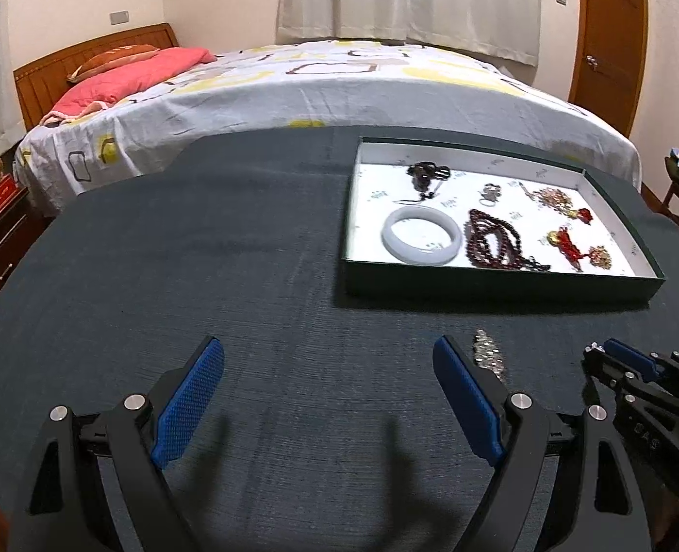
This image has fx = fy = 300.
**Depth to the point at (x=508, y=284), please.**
It's roughly 182 millimetres from the lens.

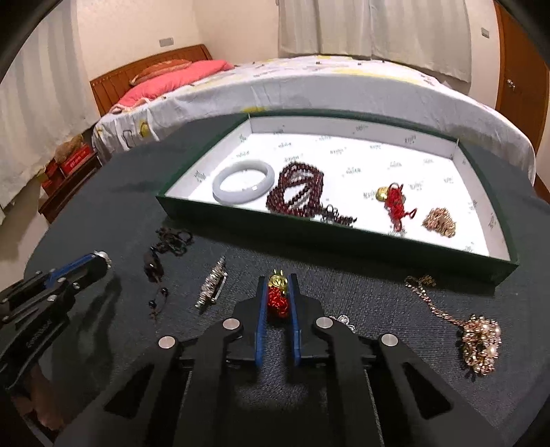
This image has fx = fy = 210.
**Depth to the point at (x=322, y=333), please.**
It's roughly 72 millimetres from the lens.

